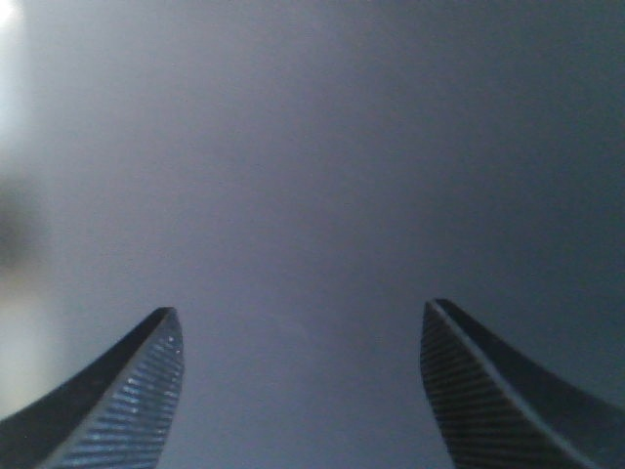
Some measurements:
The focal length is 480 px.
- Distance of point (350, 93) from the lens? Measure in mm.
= 262
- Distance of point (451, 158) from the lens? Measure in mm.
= 252
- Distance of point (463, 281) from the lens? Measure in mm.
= 250
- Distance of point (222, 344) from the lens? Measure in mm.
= 278
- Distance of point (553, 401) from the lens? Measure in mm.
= 76
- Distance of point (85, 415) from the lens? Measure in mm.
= 74
